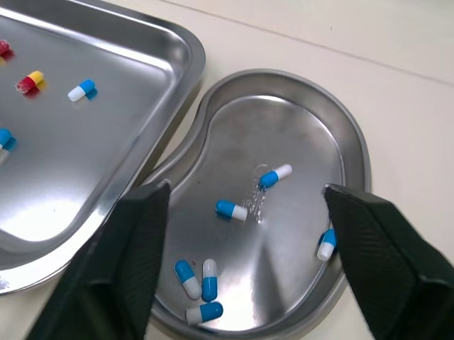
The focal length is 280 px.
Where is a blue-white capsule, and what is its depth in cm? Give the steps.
Position in the image: (208, 312)
Endpoints: (185, 318), (222, 307)
Apparent size = √((222 - 185)² + (318 - 307)²) = 39 px
Real size ≈ 1.8 cm
Depth = focal length · real size / apparent size = 280 · 1.8 / 39 = 12.9 cm
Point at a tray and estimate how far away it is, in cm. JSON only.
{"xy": [82, 151], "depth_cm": 17.6}
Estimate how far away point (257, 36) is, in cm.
25.6
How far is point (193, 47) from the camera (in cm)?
21.1
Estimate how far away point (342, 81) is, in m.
0.23
